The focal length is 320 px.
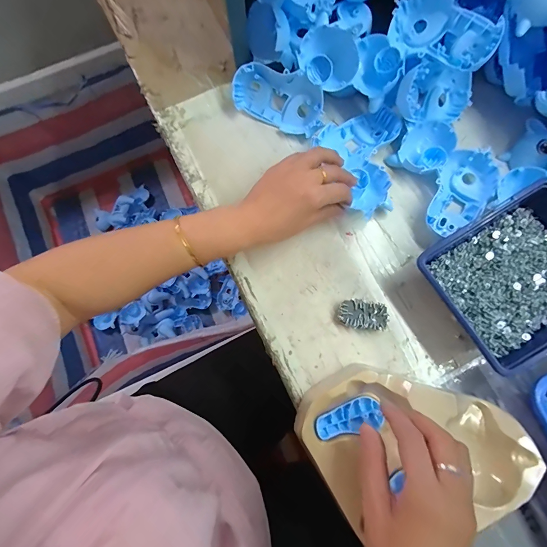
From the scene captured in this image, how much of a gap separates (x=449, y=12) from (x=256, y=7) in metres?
0.223

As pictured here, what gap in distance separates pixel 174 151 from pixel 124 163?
0.895m

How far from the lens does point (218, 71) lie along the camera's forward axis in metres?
0.454

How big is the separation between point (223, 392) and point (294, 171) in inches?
15.49

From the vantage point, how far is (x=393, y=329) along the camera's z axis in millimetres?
368

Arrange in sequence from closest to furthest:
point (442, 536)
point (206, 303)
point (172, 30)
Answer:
1. point (442, 536)
2. point (172, 30)
3. point (206, 303)

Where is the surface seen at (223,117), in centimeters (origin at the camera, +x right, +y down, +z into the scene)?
(-6.9, -21.5, 44.0)

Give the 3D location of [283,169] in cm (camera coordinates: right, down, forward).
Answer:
(1.0, -11.1, 34.0)

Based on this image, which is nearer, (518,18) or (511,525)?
(511,525)

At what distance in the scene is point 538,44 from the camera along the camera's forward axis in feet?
1.290

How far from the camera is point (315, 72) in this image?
0.395 meters

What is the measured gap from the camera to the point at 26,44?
3.307ft

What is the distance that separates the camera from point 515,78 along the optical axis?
1.265 ft

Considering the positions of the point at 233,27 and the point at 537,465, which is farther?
the point at 233,27

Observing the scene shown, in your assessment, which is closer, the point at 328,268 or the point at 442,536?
the point at 442,536

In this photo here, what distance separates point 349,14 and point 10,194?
1.113 metres

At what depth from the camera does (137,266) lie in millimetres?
314

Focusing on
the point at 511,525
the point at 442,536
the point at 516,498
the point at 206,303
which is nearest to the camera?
the point at 442,536

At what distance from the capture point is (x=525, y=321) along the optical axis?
0.335 metres

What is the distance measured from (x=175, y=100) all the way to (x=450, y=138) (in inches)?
14.59

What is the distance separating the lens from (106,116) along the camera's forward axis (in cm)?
97.1

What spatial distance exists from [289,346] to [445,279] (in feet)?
0.610

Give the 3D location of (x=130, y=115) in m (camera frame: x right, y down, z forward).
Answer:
(-0.454, -0.498, 1.007)
